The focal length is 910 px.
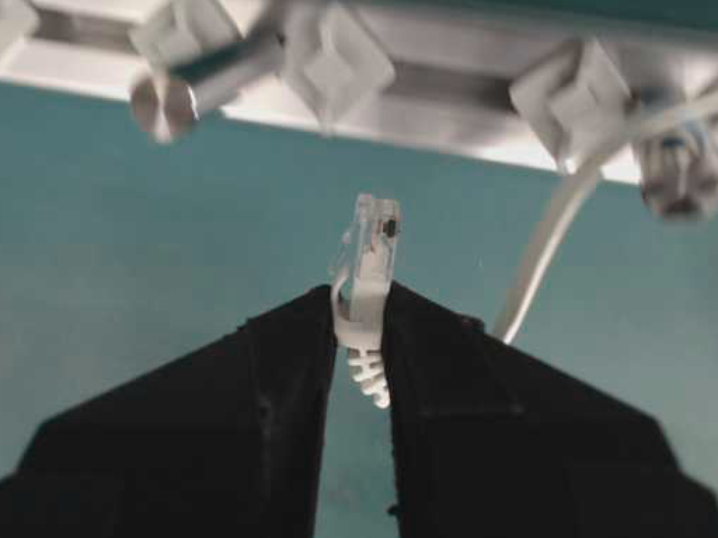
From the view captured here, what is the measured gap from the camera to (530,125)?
186mm

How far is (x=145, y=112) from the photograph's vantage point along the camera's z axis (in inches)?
5.90

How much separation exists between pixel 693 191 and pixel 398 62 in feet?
0.263

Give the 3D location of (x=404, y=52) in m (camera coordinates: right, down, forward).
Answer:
(0.010, -0.045, 0.192)

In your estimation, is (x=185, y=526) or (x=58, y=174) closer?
(x=185, y=526)

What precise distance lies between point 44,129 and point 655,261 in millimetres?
166

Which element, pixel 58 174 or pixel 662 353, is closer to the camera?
pixel 662 353

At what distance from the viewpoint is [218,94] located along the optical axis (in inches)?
6.32

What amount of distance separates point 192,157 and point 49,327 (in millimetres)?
73

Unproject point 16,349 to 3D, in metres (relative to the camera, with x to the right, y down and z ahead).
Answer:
(-0.105, 0.025, 0.279)

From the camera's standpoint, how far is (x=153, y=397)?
3.61 inches

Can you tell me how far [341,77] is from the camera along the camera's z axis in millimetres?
190

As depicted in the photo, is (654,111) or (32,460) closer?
(32,460)

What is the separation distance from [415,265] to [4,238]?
0.121 meters

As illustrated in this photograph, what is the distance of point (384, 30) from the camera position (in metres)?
0.190

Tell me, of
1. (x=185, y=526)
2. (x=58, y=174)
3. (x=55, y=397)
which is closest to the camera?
(x=185, y=526)

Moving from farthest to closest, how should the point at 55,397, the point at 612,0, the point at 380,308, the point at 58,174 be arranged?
the point at 55,397
the point at 58,174
the point at 612,0
the point at 380,308

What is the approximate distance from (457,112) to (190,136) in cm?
8.2

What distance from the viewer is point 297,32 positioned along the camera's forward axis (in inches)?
7.63

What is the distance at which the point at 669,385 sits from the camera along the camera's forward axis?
234mm

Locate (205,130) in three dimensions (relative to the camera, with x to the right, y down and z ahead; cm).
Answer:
(-4.0, -3.6, 24.0)

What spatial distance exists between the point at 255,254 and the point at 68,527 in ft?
0.594

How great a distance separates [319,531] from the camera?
27.6 centimetres
